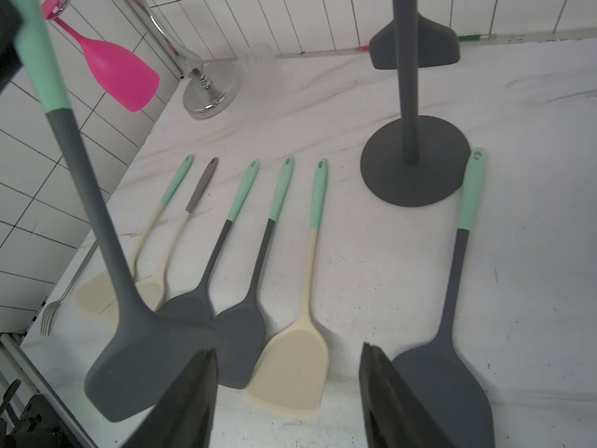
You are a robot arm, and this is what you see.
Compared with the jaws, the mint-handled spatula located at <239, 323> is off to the left.
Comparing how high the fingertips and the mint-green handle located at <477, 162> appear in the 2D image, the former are lower.
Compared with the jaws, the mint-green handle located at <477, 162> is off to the right.
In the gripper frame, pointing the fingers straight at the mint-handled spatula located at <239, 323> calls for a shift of 65 mm to the left and 220 mm down.
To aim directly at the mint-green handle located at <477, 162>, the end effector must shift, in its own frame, down.
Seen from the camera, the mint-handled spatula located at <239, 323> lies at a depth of 382 mm.
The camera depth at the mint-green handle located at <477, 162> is 358 mm.
